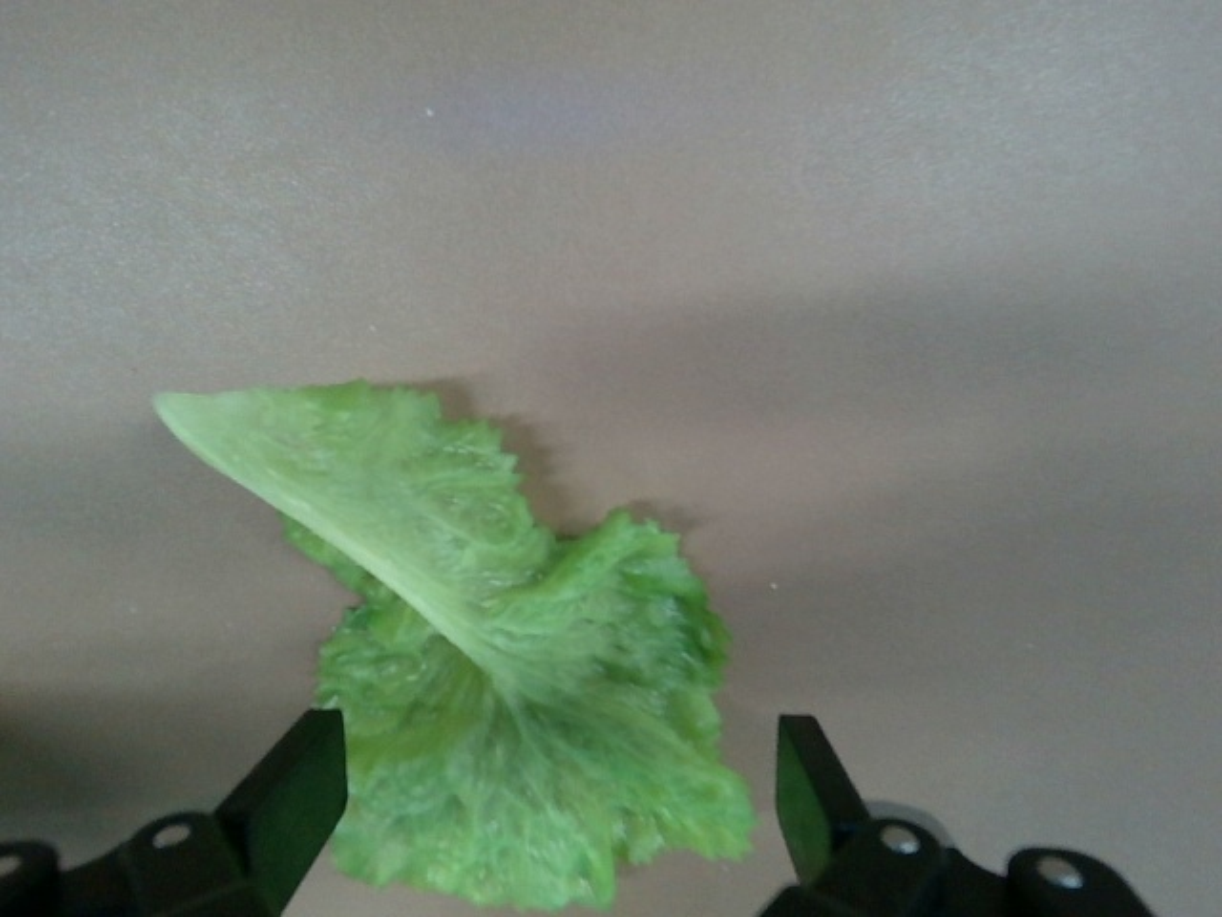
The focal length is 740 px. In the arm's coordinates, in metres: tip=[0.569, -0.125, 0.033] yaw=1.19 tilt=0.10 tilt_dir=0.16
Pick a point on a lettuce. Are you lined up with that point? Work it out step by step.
Lettuce: at (520, 673)
Where the gripper would land: (567, 683)
Offset right in the image ≈ -0.010 m
Offset up in the image ≈ 0.004 m
Image right, in the arm's axes = (cos(yaw), sin(yaw)) = (cos(1.19), sin(1.19)) = (0.372, 0.928)
Image up, in the arm's axes = (-sin(yaw), cos(yaw)) = (-0.928, 0.372)
Move = offset right · image right + offset up · image up = -0.010 · (0.372, 0.928) + 0.004 · (-0.928, 0.372) = (-0.007, -0.008) m
Target = tip + move = (0.569, -0.125) + (-0.007, -0.008) = (0.562, -0.133) m
Length of the move = √((-0.007)² + (-0.008)²) = 0.011 m
Lined up (within 0.02 m)? 0.011 < 0.02, so yes
